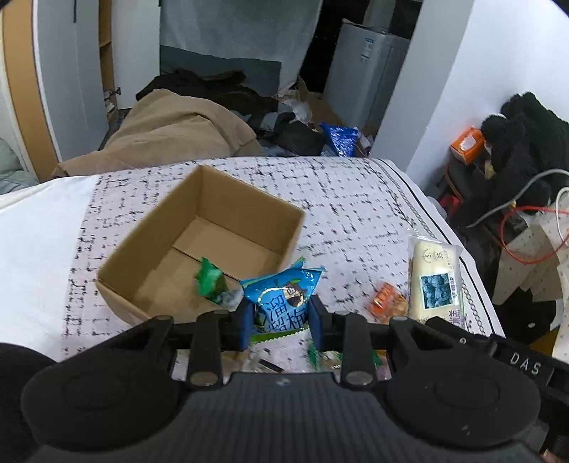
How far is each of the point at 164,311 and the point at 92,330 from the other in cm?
10.3

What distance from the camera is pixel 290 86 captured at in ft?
5.783

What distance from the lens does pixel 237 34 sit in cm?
137.8

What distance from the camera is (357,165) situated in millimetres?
554

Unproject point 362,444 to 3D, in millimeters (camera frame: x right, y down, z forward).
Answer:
(16, 40, 38)

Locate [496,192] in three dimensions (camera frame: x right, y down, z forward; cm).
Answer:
(64.3, -13.4, 59.1)

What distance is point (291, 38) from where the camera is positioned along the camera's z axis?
4.859ft

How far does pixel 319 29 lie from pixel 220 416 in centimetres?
212.2

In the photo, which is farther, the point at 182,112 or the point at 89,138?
the point at 89,138

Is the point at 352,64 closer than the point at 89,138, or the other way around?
the point at 89,138

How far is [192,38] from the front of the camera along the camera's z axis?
1.314 meters

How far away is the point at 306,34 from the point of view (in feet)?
4.805

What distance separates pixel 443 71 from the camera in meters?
0.610

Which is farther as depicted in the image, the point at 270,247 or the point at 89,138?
the point at 89,138

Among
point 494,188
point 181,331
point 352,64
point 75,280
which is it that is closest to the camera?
point 181,331

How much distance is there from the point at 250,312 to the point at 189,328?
0.105ft

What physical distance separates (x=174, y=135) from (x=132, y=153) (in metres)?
0.119

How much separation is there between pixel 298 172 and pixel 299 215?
0.211 m

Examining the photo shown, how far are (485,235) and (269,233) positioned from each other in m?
0.748

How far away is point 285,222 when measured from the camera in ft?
1.101

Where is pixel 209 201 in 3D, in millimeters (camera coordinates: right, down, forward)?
(-101, -50, 359)

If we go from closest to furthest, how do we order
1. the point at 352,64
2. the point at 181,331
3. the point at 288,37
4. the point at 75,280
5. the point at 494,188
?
the point at 181,331 < the point at 75,280 < the point at 494,188 < the point at 352,64 < the point at 288,37

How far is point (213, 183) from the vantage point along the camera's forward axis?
0.337m
